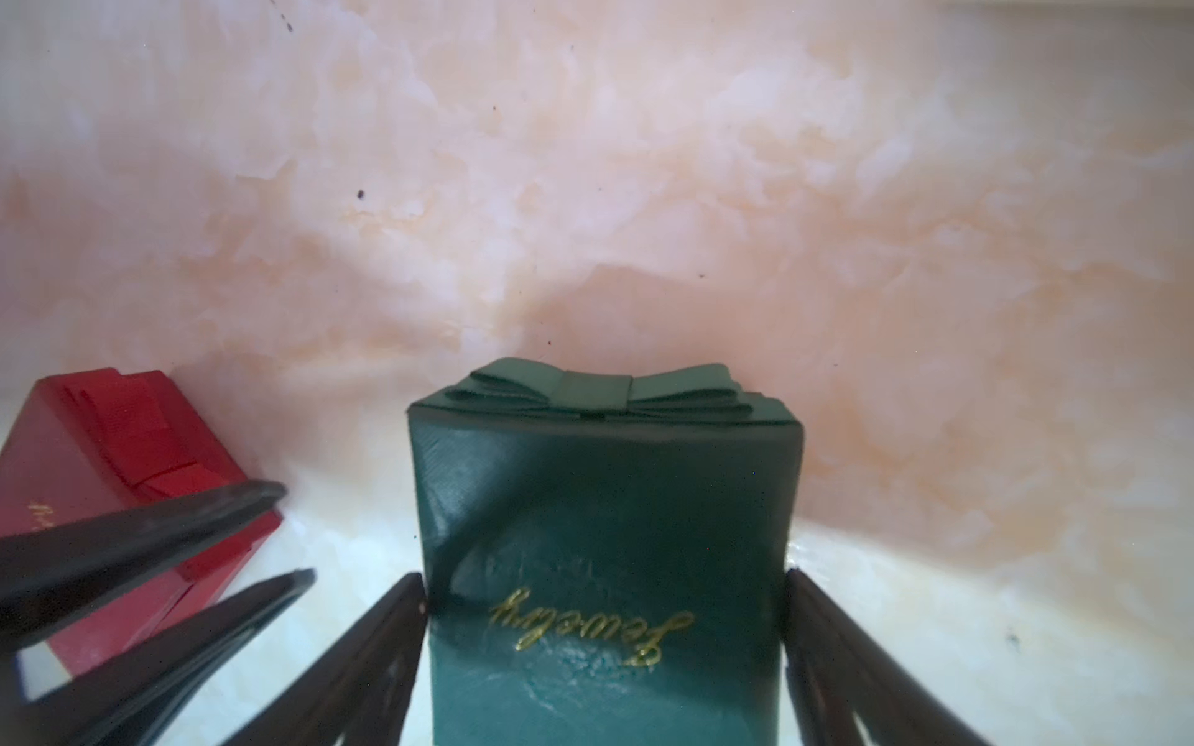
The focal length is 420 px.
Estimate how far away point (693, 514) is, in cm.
7.9
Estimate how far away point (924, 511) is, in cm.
11.3
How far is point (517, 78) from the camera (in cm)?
12.1
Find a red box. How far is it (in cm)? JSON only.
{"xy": [109, 452], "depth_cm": 13.7}
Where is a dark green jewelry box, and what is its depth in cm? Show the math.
Pixel: (600, 503)
Edge pixels: (422, 552), (785, 552)
Size in pixels = 785 - 422 = 363 px
True size ≈ 7.3 cm
Distance from the camera = focal length · true size / size in pixels = 420 · 7.3 / 363 = 8.4 cm
